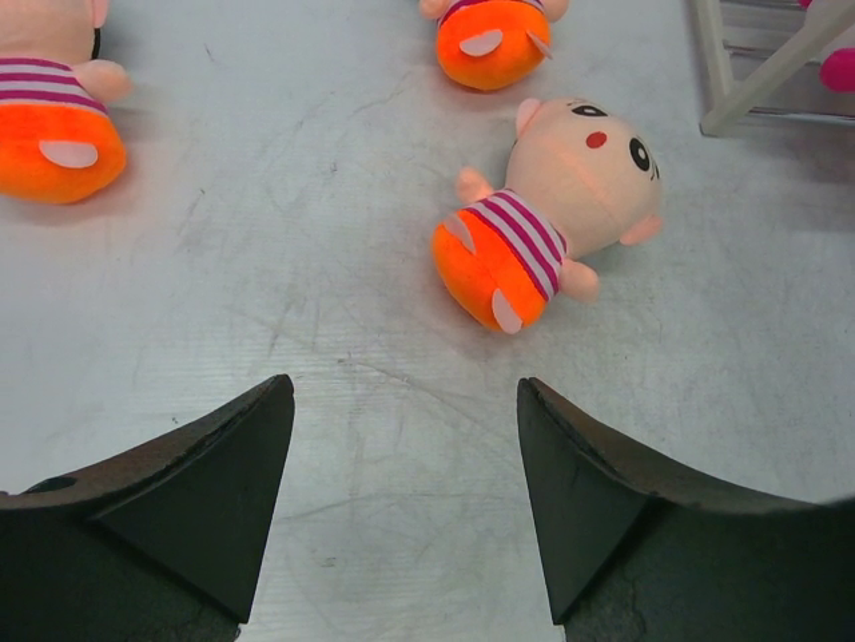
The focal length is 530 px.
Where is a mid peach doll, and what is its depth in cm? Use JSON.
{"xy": [580, 193], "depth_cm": 32.2}
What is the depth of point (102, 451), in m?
0.33
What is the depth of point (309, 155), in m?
0.39
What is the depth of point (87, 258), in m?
0.35
